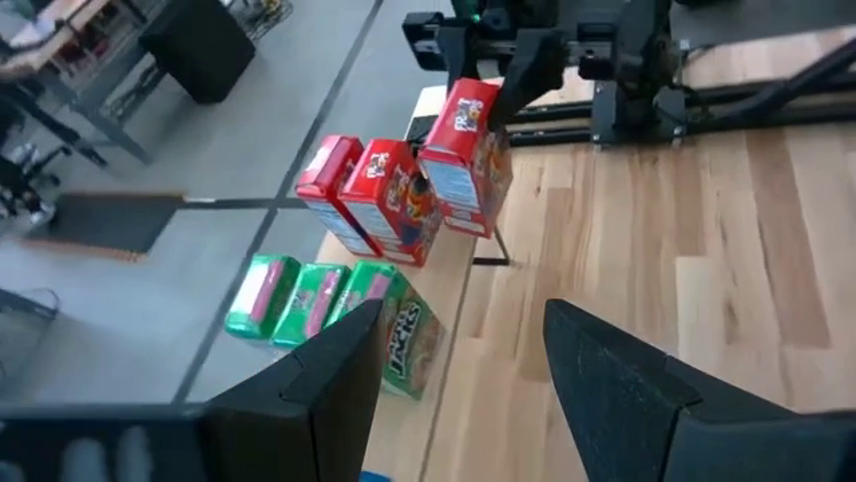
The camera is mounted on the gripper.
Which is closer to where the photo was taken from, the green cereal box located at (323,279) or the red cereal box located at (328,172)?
The green cereal box is closer to the camera.
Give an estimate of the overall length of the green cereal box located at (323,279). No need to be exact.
Estimated 3 inches.
